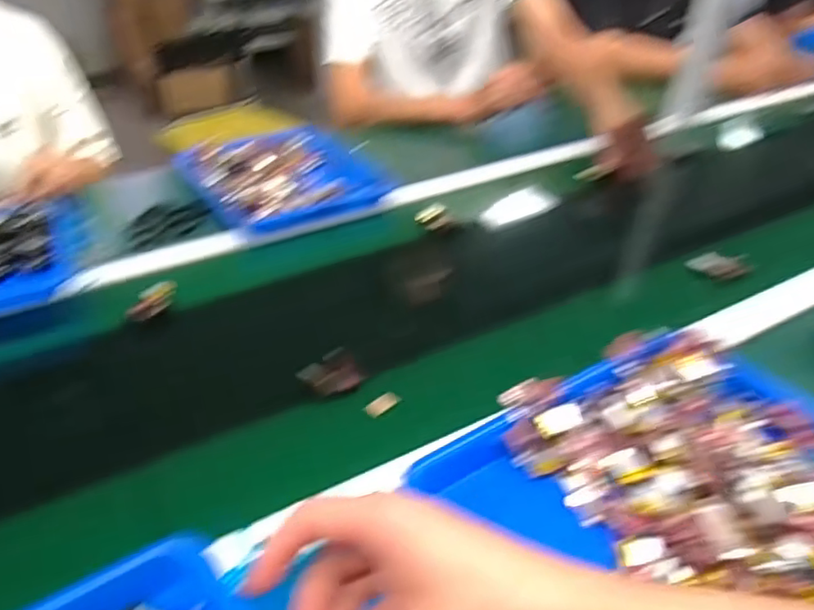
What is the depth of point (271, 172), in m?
0.914
